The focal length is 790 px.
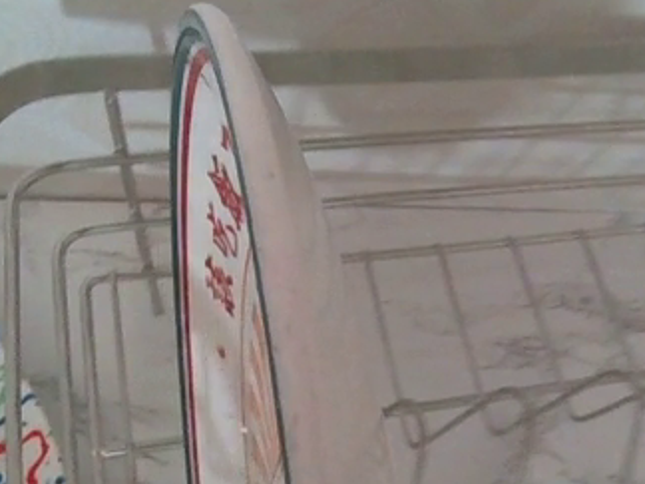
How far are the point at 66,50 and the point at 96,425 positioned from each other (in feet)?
0.41

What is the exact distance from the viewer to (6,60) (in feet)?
0.85

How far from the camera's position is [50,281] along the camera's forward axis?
0.30 m

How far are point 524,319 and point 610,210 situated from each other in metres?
0.07

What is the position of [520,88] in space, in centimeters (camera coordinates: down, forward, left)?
(-5.2, 26.8, -6.8)

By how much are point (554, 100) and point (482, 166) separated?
0.140 ft

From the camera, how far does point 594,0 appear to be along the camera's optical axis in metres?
0.24

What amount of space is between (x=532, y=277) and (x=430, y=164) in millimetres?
67

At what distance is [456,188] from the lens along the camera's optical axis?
320 mm

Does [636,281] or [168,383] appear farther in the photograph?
[636,281]

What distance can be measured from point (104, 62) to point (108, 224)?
110mm

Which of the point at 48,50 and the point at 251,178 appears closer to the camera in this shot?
the point at 251,178

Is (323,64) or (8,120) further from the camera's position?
(8,120)

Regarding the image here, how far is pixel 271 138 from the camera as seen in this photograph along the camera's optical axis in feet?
0.24

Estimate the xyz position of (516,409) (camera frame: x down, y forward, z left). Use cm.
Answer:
(6.5, 29.5, -7.6)

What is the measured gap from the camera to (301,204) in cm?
7.3

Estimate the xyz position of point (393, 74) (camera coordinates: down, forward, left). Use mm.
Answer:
(-48, 233, -21)

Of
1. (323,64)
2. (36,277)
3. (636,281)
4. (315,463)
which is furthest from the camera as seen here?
(636,281)

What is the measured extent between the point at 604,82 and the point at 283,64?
0.12 metres

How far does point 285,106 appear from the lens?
10.70 inches

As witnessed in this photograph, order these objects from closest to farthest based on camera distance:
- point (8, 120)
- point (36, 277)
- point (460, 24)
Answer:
point (460, 24) → point (8, 120) → point (36, 277)

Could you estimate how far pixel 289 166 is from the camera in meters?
0.07

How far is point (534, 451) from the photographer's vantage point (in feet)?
0.94
